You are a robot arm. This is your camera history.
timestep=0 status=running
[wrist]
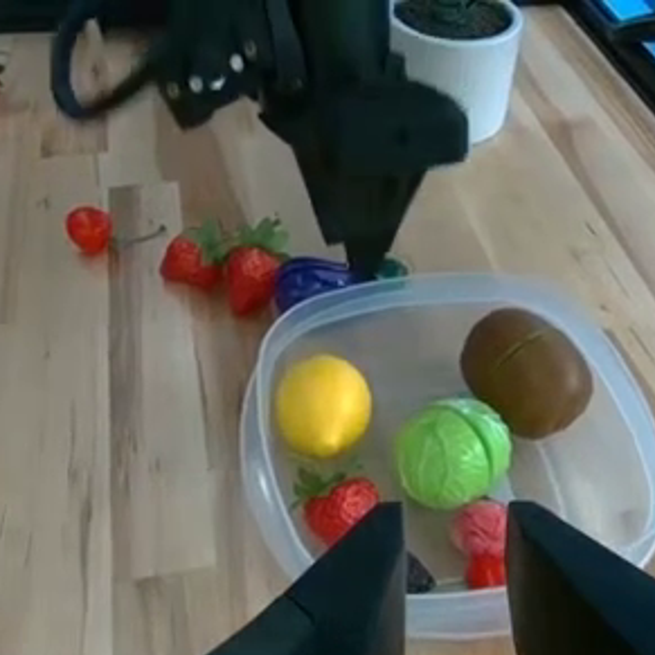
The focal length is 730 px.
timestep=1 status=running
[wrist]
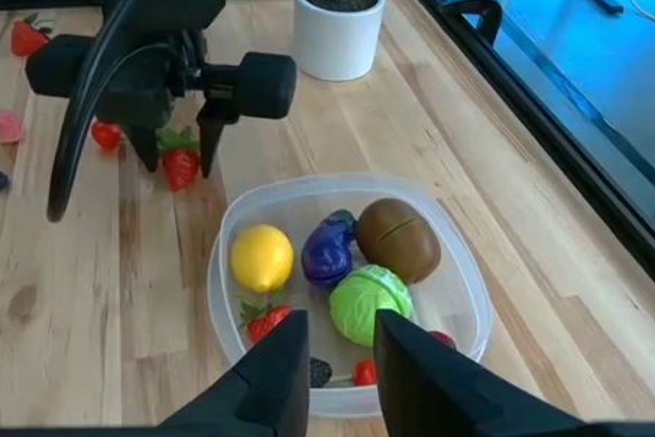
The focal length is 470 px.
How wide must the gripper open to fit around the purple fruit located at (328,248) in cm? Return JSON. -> {"result_cm": 3.3}
